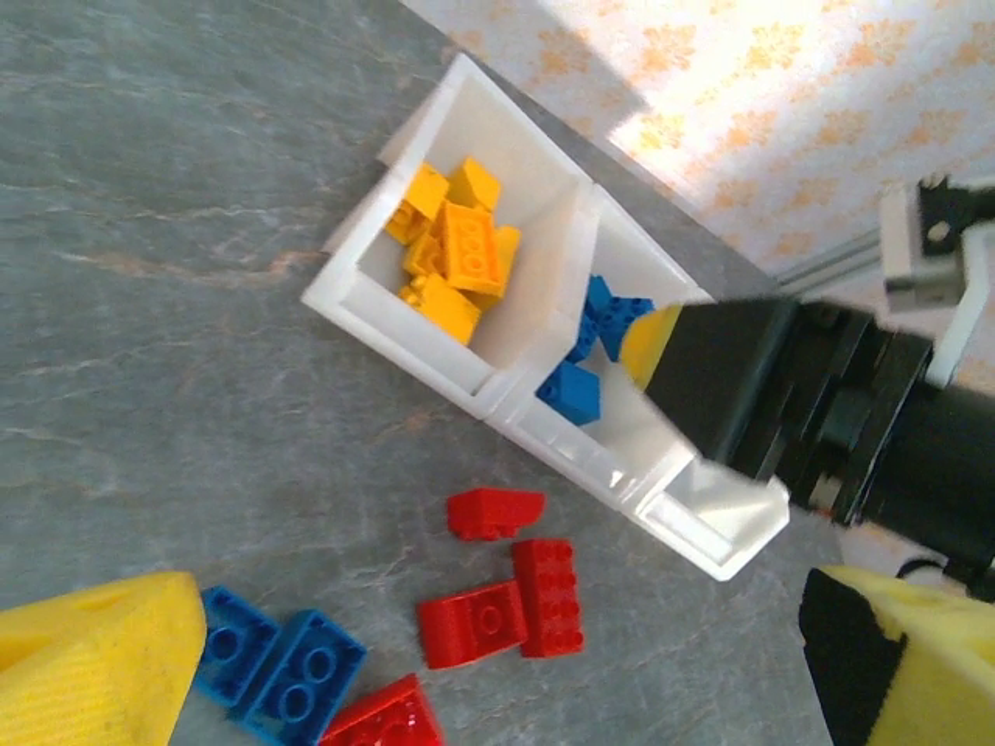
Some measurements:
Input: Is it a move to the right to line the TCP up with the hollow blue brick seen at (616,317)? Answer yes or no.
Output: Yes.
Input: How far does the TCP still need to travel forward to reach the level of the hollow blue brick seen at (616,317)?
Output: 13.3 in.
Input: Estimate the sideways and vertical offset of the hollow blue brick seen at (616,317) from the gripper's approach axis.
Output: 3.3 in right; 3.2 in down.
